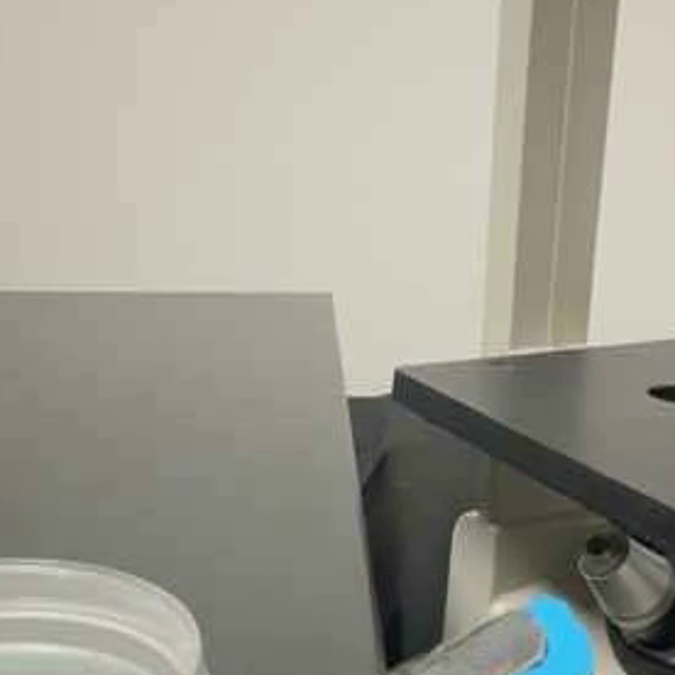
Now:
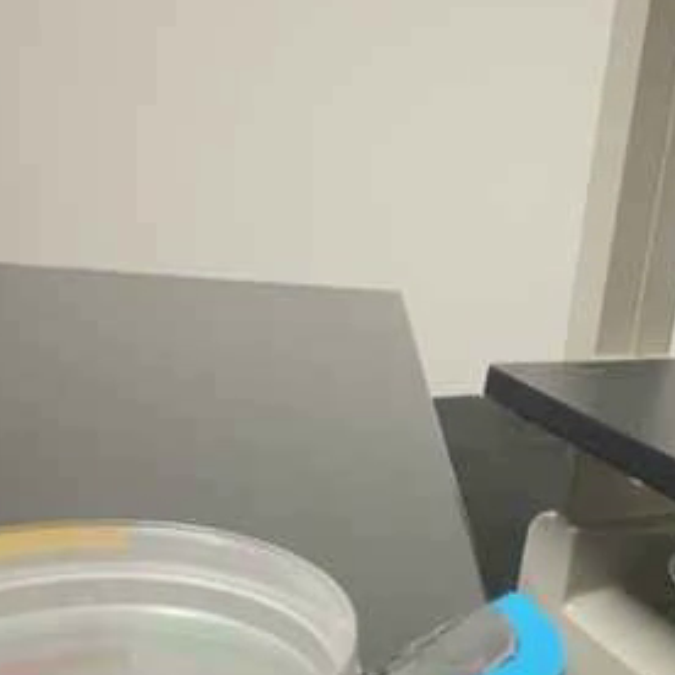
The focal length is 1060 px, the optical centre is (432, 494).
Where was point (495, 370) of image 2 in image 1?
[400, 373]
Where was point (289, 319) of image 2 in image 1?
[210, 331]
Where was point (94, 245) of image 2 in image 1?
[28, 264]
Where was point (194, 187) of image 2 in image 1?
[126, 199]
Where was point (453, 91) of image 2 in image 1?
[381, 86]
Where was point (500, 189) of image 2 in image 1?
[435, 182]
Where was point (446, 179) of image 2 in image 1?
[380, 175]
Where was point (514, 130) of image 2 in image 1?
[446, 122]
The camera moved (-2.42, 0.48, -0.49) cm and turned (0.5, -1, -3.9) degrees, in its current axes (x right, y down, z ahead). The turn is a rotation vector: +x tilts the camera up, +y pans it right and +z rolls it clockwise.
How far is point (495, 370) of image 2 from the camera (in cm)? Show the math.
Same point in image 1: (400, 373)
Lens distortion: small
Corrected for the turn = (400, 373) rotated by (-0.5, 1, 3.9) degrees = (426, 381)
Shift in x = 426 − 495 = -69 px
Pixels from centre = 426 − 432 = -6 px
Depth = (focal length × move right − pixels from centre × move ahead) ÷ shift = (1060 × (-2.42) − (-6) × (-0.49)) ÷ (-69) = (-2565.2 − 2.94) ÷ (-69) = -2568.14 ÷ (-69) = 37.2 cm
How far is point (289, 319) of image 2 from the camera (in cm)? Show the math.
Same point in image 1: (210, 331)
Lens distortion: small
Corrected for the turn = (210, 331) rotated by (-0.5, 1, 3.9) degrees = (241, 327)
Shift in x = 241 − 289 = -48 px
Pixels from centre = 241 − 432 = -191 px
Depth = (focal length × move right − pixels from centre × move ahead) ÷ shift = (1060 × (-2.42) − (-191) × (-0.49)) ÷ (-48) = (-2565.2 − 93.59) ÷ (-48) = -2658.79 ÷ (-48) = 55.4 cm
